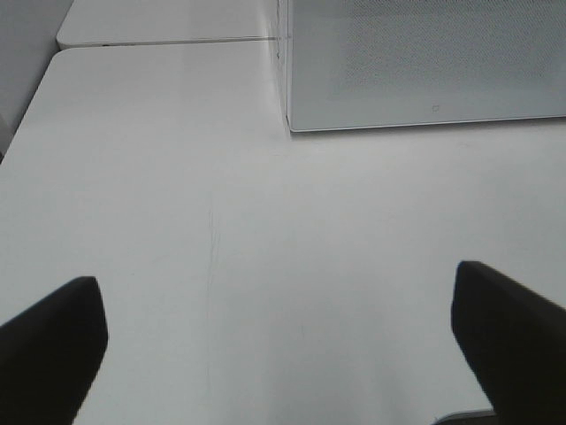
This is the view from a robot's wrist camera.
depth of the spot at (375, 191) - 48.3 centimetres
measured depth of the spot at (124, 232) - 45.3 centimetres
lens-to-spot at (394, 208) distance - 46.7 centimetres
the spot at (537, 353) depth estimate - 8.7 centimetres
